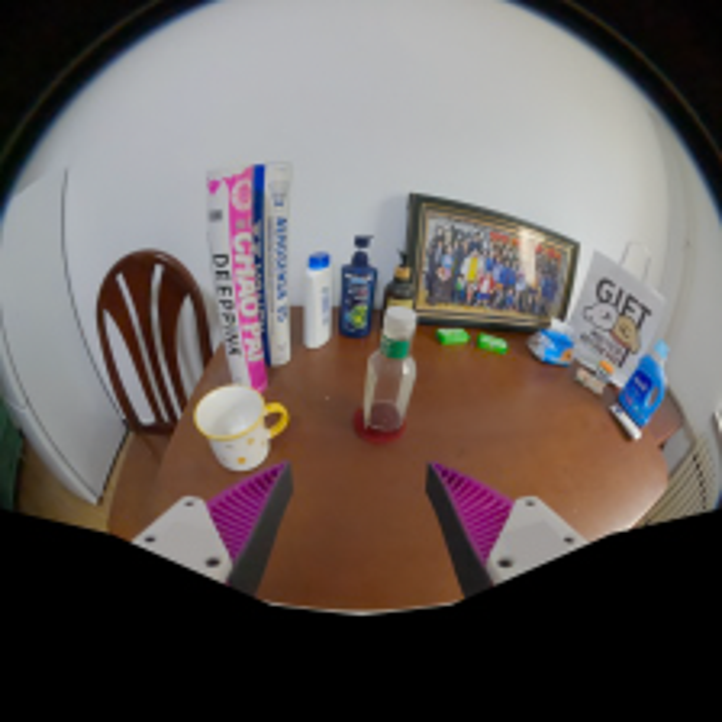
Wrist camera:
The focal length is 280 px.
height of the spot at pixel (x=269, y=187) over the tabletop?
34.6 centimetres
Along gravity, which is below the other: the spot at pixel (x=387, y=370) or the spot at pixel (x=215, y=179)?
the spot at pixel (x=387, y=370)
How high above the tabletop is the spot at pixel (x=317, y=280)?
15.9 centimetres
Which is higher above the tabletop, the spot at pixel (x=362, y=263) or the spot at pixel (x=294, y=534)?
the spot at pixel (x=362, y=263)
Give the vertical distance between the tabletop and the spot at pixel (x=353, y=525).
0.0 centimetres
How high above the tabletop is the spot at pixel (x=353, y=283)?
13.9 centimetres
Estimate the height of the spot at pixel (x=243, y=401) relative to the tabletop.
6.8 centimetres
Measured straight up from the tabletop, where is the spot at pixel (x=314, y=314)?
8.3 centimetres
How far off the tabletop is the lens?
35.6 centimetres
